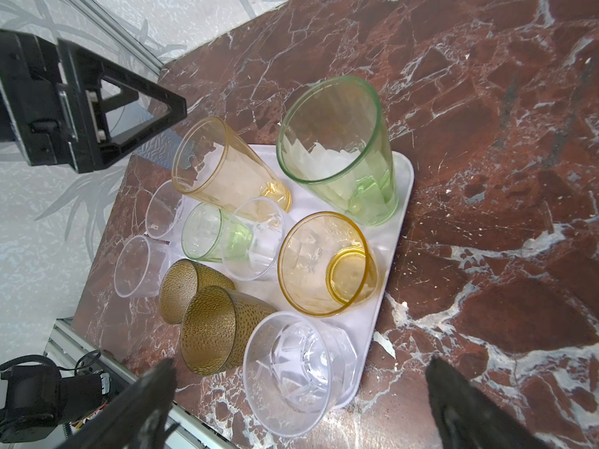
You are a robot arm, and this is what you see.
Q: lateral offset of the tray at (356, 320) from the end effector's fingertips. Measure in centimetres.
right 6.0 cm
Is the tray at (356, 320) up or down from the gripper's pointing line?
down
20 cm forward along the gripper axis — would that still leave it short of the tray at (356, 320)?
no
